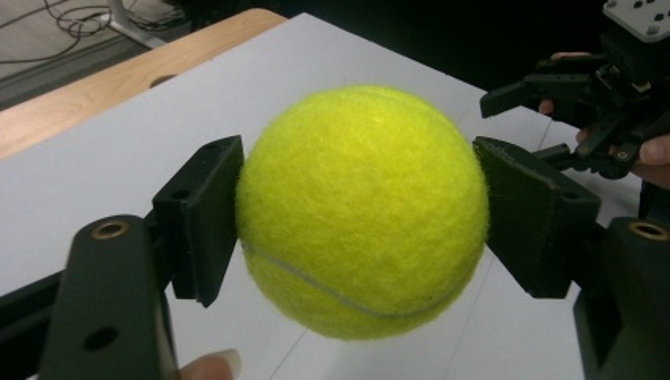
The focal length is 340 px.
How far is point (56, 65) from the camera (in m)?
1.51
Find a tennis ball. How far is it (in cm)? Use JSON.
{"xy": [361, 203], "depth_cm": 5.9}
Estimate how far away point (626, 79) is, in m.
0.26
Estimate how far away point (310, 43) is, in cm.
49.1
